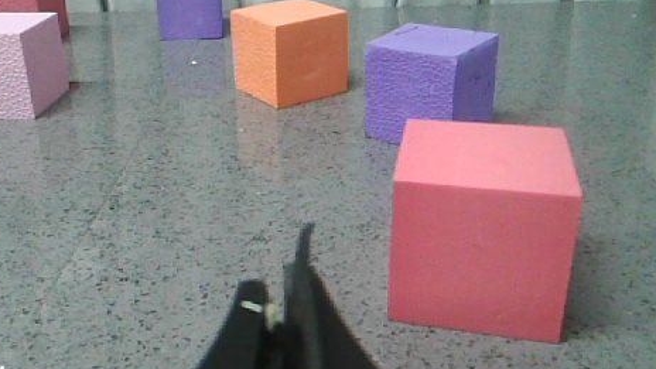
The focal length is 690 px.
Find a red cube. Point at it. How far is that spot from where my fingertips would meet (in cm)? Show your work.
Where the fingertips would meet: at (286, 331), depth ≈ 11.7 cm
Red cube: at (488, 198), depth ≈ 23.5 cm
Ahead = object depth − fingertip depth = 23.5 − 11.7 = 11.8 cm
Right of the fingertips ≈ 7.1 cm
Down from the fingertips ≈ -1.2 cm
Total distance = √(ahead² + right² + down²) = √(11.8² + 7.1² + (-1.2)²) = 13.8 cm
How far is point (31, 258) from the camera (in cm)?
31.5
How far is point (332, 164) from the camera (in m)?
0.396
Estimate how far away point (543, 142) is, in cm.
26.7
